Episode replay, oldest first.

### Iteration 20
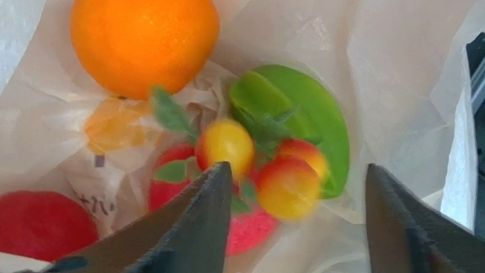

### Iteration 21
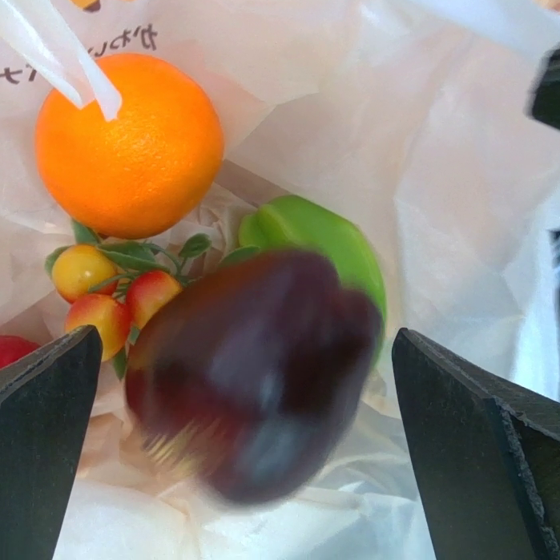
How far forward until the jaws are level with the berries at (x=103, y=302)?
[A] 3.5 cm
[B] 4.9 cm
[A]
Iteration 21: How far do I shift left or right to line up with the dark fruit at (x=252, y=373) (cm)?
0.2 cm to the right
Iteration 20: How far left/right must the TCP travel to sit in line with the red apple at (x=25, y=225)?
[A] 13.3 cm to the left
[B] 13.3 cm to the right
[A]

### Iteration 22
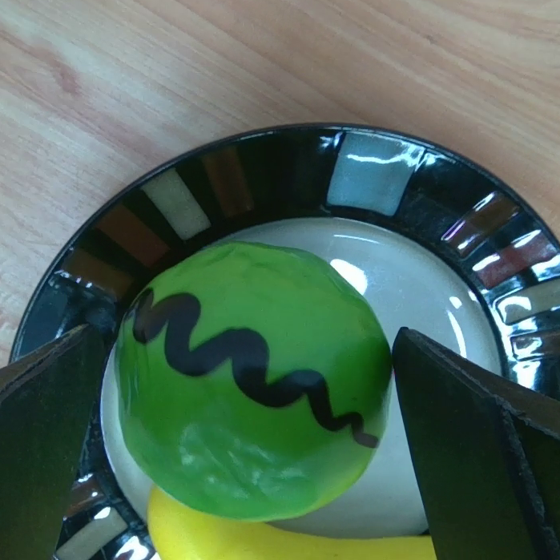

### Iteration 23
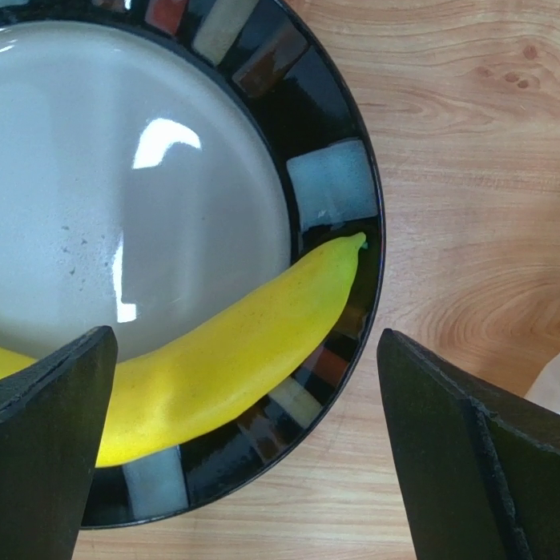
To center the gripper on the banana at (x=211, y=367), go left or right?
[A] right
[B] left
[B]
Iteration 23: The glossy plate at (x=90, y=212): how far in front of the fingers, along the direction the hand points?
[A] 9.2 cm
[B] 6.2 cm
[B]
